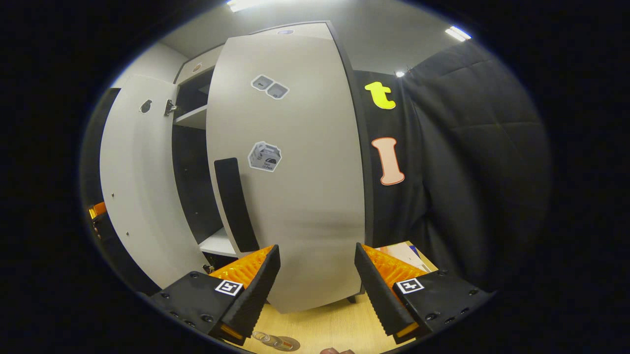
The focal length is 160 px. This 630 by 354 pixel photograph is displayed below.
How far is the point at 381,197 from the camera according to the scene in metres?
0.850

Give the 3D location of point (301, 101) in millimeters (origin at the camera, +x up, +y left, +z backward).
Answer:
(163, 27, -250)

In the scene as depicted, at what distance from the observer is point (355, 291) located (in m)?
0.335

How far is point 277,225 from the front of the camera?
0.276 m

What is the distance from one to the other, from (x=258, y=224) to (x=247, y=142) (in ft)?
0.558

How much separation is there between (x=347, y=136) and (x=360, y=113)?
6.1 centimetres

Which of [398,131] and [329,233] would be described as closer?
[329,233]

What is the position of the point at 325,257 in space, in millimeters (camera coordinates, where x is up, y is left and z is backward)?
(-188, -18, -300)

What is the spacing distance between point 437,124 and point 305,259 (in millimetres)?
1033

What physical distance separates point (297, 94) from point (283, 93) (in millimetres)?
27

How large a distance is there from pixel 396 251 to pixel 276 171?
627 millimetres

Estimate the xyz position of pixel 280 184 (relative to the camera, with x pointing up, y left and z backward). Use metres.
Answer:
(-0.006, 0.063, -0.267)

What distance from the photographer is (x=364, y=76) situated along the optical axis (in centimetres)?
92.2

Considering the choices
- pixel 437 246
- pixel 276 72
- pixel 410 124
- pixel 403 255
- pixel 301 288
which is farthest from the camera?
pixel 410 124

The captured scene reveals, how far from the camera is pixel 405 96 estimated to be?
0.914 metres

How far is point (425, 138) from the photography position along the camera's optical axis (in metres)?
0.826

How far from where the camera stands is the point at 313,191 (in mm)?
278

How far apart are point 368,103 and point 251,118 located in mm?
924

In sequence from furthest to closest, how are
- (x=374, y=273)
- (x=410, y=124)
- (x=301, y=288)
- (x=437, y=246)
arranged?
(x=410, y=124) > (x=437, y=246) > (x=301, y=288) > (x=374, y=273)

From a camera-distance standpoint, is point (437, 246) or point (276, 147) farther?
point (437, 246)

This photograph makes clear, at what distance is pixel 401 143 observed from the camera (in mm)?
897

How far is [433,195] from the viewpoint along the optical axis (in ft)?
2.521

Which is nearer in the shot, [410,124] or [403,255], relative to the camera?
[403,255]
